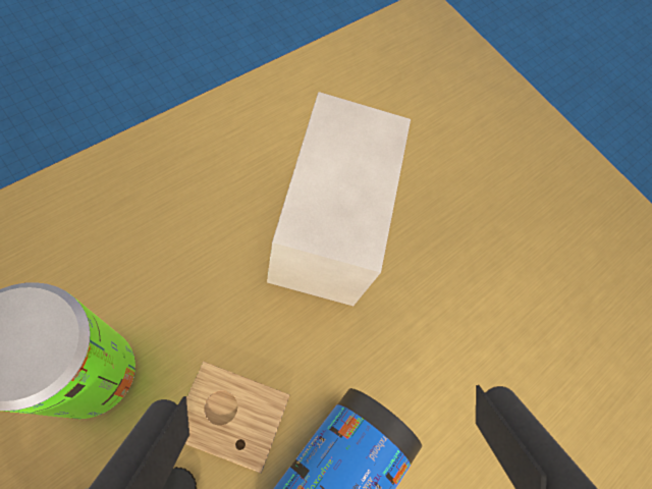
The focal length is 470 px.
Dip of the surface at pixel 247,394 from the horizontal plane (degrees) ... 0
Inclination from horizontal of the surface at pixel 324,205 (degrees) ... 0
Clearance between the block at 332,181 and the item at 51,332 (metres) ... 0.12
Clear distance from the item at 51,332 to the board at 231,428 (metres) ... 0.04
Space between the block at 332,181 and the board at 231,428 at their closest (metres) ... 0.08
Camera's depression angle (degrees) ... 66
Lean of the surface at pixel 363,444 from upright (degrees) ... 77
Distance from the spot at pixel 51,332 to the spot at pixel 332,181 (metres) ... 0.20
